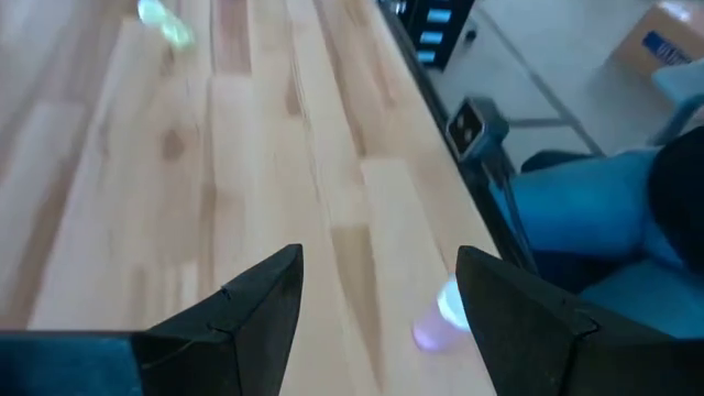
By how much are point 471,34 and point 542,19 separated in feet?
2.72

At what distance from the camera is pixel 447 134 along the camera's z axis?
354 millimetres

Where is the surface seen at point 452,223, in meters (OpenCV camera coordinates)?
(0.082, 0.019, 0.299)

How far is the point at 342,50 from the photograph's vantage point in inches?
16.80

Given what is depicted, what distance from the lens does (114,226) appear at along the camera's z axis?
24.4 centimetres

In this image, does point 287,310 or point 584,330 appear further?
point 287,310

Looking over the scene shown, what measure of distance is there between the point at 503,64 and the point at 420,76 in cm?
191.5

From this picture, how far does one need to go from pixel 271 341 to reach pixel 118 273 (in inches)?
7.90

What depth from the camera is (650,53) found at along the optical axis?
221.9 centimetres

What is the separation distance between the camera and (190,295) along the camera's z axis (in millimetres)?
225

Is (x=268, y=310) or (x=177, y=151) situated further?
(x=177, y=151)

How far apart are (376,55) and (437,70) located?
0.37 m

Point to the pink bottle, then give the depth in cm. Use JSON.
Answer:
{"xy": [442, 319], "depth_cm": 19.6}

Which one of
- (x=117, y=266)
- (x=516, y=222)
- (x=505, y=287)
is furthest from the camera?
(x=516, y=222)

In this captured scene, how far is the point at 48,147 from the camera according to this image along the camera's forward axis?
0.888ft

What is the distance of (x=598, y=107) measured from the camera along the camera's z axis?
196.7 centimetres

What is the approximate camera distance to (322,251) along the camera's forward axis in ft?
0.86

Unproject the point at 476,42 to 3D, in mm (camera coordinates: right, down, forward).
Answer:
(741, -961, 2144)
